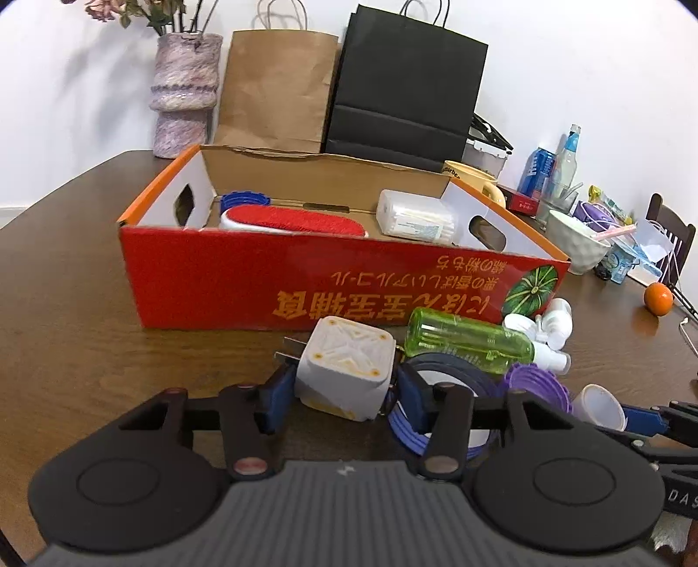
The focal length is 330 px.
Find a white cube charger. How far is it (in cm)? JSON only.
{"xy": [345, 367], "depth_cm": 13.8}
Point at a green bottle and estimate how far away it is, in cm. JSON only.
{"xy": [490, 347], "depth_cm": 18.9}
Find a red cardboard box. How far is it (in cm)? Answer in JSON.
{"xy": [195, 274], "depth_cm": 15.6}
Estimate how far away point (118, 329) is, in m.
0.17
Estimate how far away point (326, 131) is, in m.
0.53
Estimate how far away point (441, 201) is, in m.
0.37
